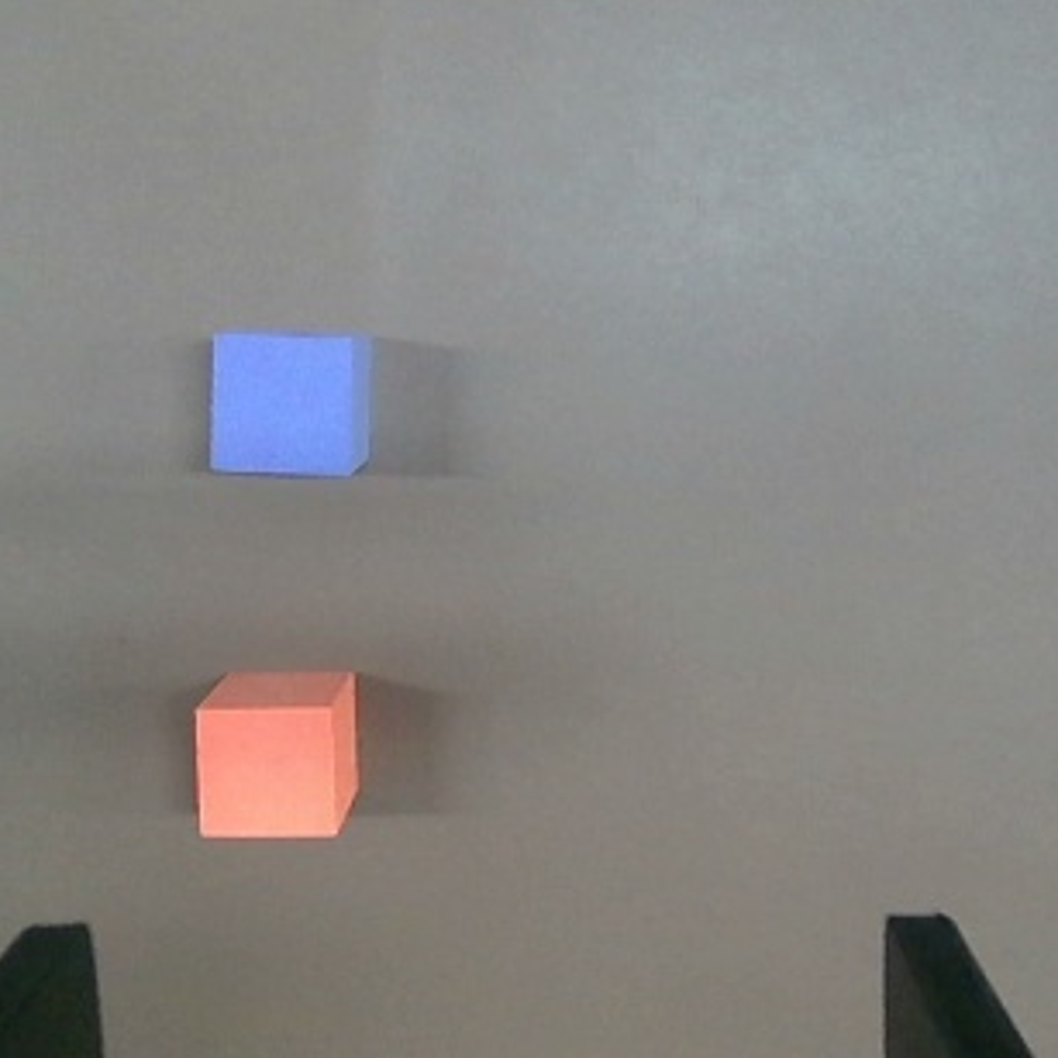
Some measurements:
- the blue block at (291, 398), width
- About 6.6 centimetres.
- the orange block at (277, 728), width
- About 7.1 centimetres.
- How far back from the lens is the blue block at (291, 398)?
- Depth: 57.6 centimetres.
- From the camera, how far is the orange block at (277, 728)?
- That's 59.8 centimetres.
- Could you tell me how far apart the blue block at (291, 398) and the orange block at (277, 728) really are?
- ~14.9 centimetres
